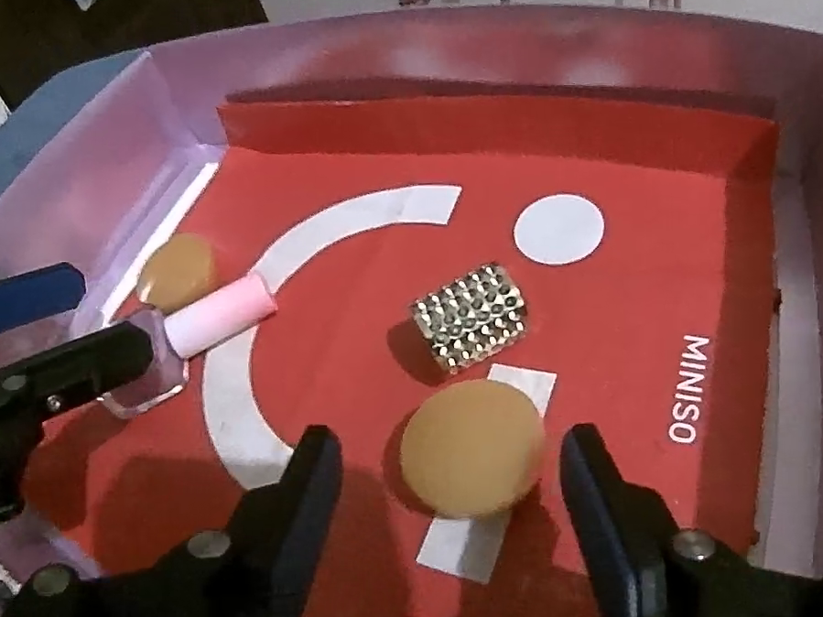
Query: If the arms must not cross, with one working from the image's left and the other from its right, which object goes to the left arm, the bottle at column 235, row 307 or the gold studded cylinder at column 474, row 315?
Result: the bottle
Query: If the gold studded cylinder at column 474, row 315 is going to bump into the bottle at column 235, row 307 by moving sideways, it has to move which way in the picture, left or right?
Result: left
